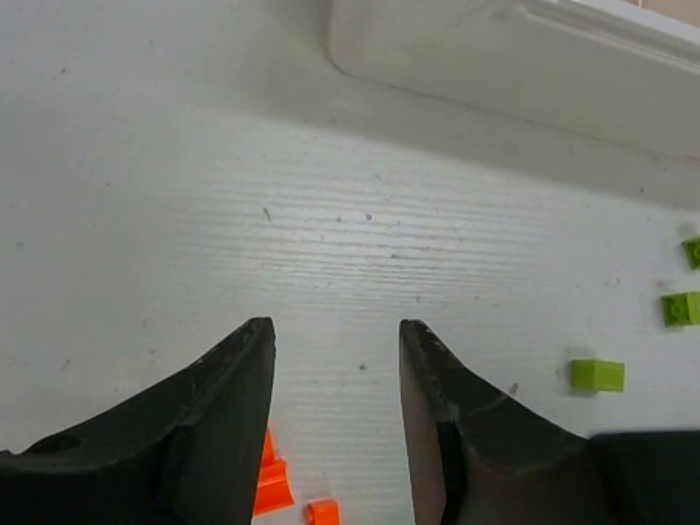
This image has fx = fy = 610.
Seen from the camera, which is farther off, point (574, 295) or point (683, 44)?
Answer: point (574, 295)
Seen from the camera, which is farther off, point (675, 422) or point (279, 461)?
Answer: point (675, 422)
Seen from the camera, which is farther off, point (535, 418) or point (387, 458)?
Answer: point (387, 458)
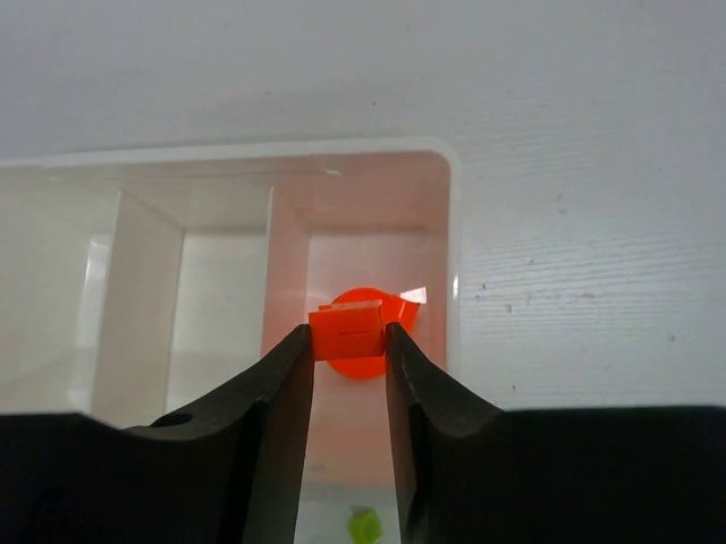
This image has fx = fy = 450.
Seen from the camera, which is farther off, point (202, 179) or point (275, 385)?
Answer: point (202, 179)
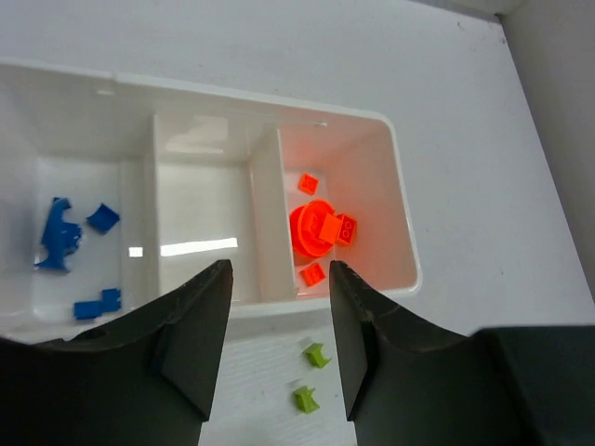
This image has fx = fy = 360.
Seen from the camera, which is farther off, point (416, 207) or point (305, 427)?
Answer: point (416, 207)
